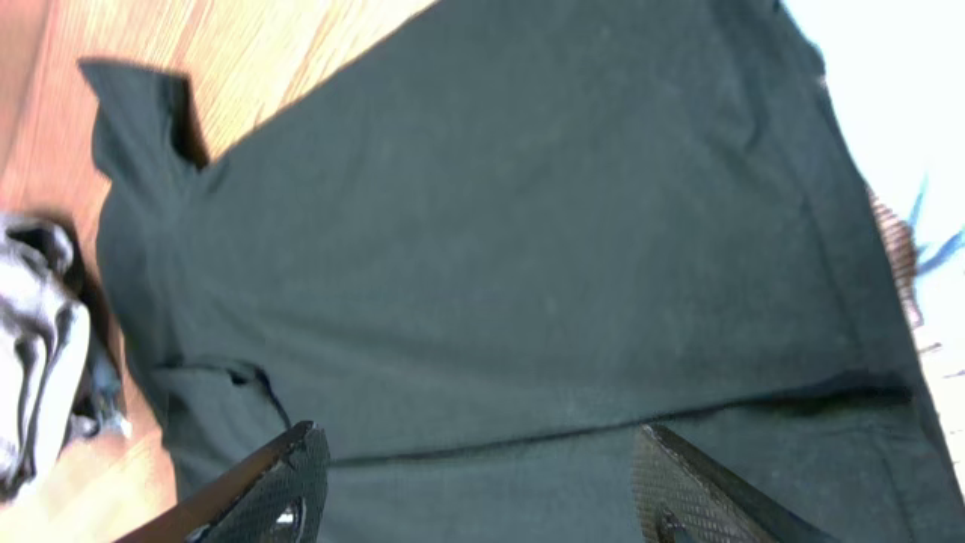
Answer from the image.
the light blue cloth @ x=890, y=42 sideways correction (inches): right: 5.6
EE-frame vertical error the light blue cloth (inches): up: 2.9
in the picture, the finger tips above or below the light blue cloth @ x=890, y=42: below
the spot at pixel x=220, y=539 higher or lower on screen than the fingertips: lower
